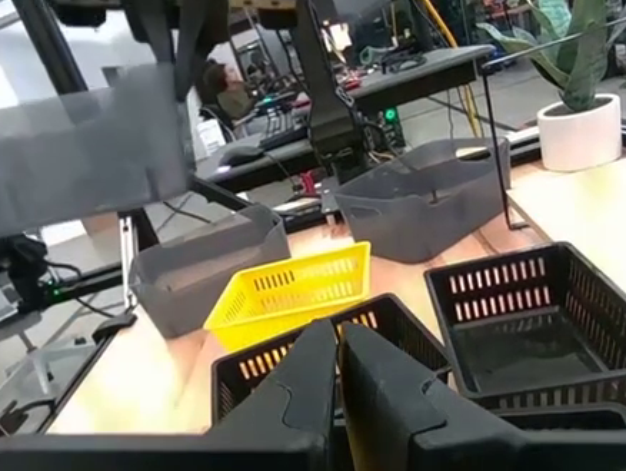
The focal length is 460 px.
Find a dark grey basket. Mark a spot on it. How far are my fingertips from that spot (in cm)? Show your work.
Where the fingertips would meet: pixel (343, 334), depth ≈ 10.9 cm
Dark grey basket: pixel (183, 269), depth ≈ 64.0 cm
Ahead = object depth - fingertip depth = 64.0 - 10.9 = 53.1 cm
Right of the fingertips ≈ -16.9 cm
Down from the fingertips ≈ 0.1 cm
Straight-line distance = √(ahead² + right² + down²) = √(53.1² + (-16.9)² + 0.1²) = 55.7 cm
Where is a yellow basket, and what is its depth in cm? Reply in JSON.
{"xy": [282, 294], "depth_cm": 50.5}
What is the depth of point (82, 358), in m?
0.63
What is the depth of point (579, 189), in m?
0.49
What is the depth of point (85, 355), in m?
0.62
